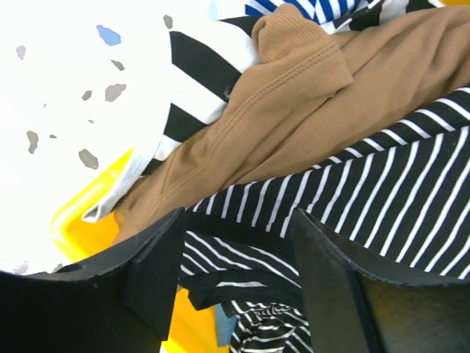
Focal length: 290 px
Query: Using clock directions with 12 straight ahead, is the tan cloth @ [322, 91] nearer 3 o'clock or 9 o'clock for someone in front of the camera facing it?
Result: 9 o'clock
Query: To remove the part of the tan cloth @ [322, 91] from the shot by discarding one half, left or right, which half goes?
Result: right
